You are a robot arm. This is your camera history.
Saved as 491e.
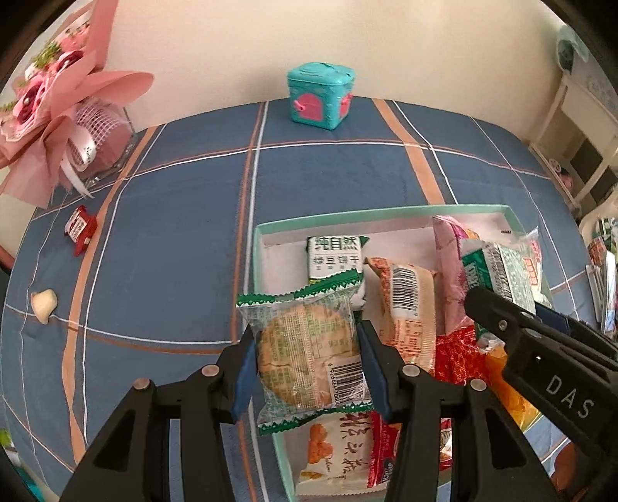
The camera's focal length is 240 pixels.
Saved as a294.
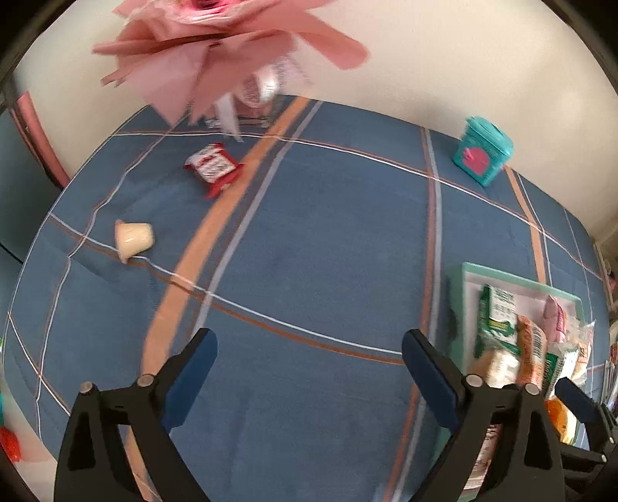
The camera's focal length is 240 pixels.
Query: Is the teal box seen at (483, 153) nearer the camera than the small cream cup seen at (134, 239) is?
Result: no
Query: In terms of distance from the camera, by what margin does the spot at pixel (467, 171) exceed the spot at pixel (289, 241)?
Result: 0.067 m
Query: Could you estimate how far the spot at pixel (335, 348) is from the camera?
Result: 0.181 m
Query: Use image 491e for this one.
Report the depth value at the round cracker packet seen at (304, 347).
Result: 0.103 m
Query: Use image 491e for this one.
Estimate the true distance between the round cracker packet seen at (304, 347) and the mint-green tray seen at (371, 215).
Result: 0.133 m
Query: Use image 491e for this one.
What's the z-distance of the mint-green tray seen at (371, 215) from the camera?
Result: 0.195 m
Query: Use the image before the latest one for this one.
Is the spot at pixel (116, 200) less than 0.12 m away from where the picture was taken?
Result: no
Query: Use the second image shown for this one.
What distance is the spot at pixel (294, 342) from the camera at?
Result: 0.182 m
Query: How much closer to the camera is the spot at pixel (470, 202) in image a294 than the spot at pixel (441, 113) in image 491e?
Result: 0.087 m
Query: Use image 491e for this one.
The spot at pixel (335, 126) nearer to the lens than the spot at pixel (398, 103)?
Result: yes
